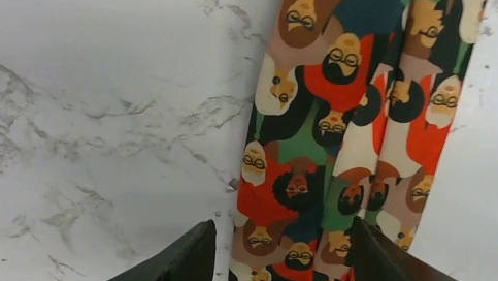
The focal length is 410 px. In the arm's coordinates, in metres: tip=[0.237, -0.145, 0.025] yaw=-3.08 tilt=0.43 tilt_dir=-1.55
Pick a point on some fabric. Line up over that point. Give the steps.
Fabric: at (371, 41)
Where the gripper would land: (282, 223)
Error right in the image ≈ 0.027 m
Error up in the image ≈ 0.065 m
Image right, in the arm's axes = (cos(yaw), sin(yaw)) = (cos(-3.08), sin(-3.08)) = (-0.998, -0.062)
Image up, in the arm's axes = (-sin(yaw), cos(yaw)) = (0.062, -0.998)
Move = error right * image right + error up * image up = 0.027 * (-0.998, -0.062) + 0.065 * (0.062, -0.998) = (-0.023, -0.067) m
New position = tip + move = (0.237, -0.145) + (-0.023, -0.067) = (0.214, -0.212) m
Length of the move = sqrt((-0.023)^2 + (-0.067)^2) = 0.071 m
Lined up before moving (within 0.02 m)? 0.071 >= 0.02, so no
